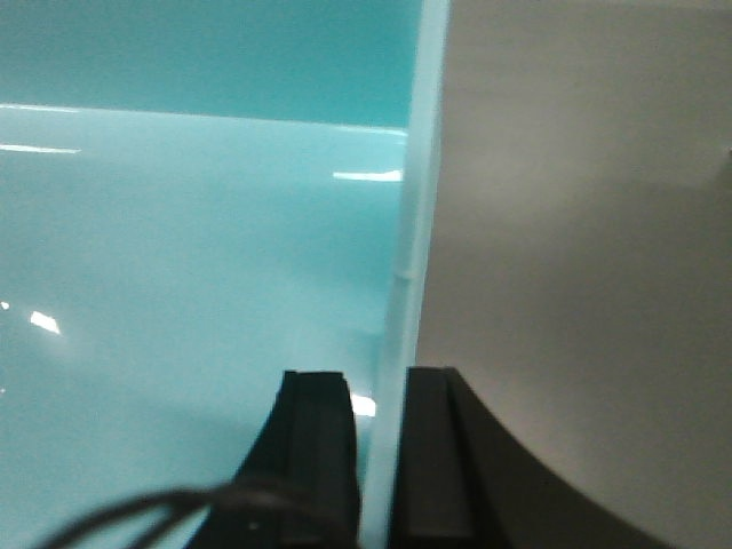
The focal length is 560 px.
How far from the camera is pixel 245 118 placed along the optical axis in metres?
0.22

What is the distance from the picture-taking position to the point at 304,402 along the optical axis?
0.10 meters

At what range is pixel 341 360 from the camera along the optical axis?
0.21 meters

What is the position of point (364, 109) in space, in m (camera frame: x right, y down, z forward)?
(0.000, -0.054, 0.209)

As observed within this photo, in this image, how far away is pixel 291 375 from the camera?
4.42 inches

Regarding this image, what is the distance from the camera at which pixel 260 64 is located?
0.650 ft

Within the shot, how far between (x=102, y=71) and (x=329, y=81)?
84 millimetres

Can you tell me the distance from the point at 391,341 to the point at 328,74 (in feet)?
0.40

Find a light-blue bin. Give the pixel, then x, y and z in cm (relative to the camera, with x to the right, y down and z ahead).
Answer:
[172, 252], at (-7.2, -0.1, 21.1)

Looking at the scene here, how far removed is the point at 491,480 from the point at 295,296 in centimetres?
14.1

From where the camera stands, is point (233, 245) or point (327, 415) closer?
point (327, 415)

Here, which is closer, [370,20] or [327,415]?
[327,415]

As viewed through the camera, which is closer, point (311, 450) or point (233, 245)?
point (311, 450)

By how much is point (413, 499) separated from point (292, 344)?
136mm

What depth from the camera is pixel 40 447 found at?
0.21 metres

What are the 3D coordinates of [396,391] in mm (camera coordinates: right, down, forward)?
(6, 24, 102)

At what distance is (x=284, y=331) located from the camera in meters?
0.21

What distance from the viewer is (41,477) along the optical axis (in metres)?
0.21
